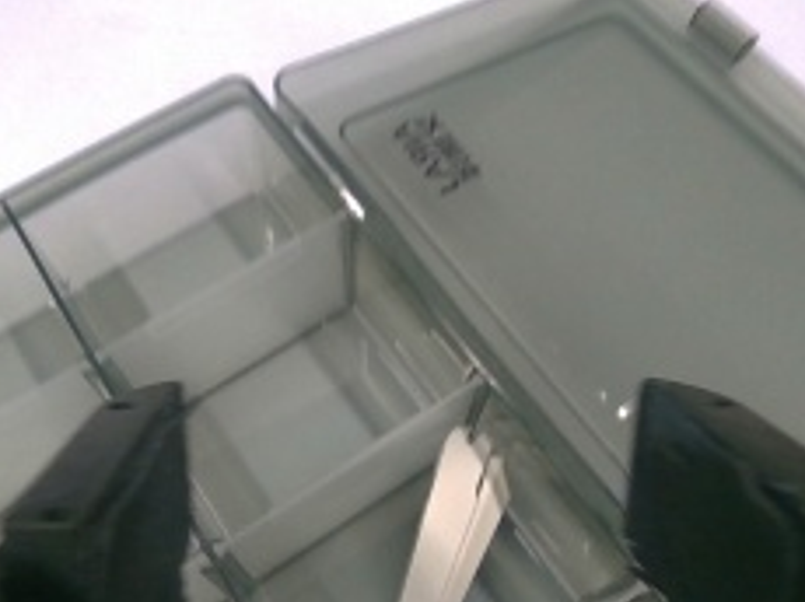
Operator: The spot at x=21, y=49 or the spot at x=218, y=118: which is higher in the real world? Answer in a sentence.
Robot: It's the spot at x=218, y=118.
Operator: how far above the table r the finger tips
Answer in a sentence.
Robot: I'd estimate 3.0 inches.
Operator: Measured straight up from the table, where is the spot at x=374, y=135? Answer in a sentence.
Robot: It's 0.8 inches up.
